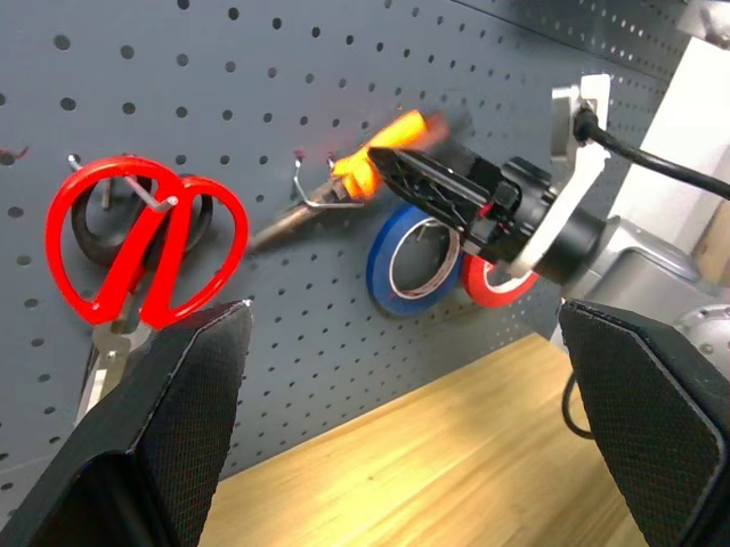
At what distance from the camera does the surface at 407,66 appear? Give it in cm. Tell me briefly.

Roughly 31.1cm from the viewpoint.

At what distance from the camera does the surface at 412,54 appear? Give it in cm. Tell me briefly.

Roughly 30.9cm from the viewpoint.

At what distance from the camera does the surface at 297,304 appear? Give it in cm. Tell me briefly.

Roughly 35.3cm from the viewpoint.

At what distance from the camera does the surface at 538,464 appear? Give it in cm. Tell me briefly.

Roughly 45.9cm from the viewpoint.

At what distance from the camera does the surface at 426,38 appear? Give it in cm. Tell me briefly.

Roughly 31.0cm from the viewpoint.

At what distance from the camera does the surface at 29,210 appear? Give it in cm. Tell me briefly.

Roughly 21.1cm from the viewpoint.

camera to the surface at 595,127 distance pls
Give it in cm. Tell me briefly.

Roughly 20.8cm.

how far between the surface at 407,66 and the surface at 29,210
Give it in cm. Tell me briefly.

Close to 24.5cm.

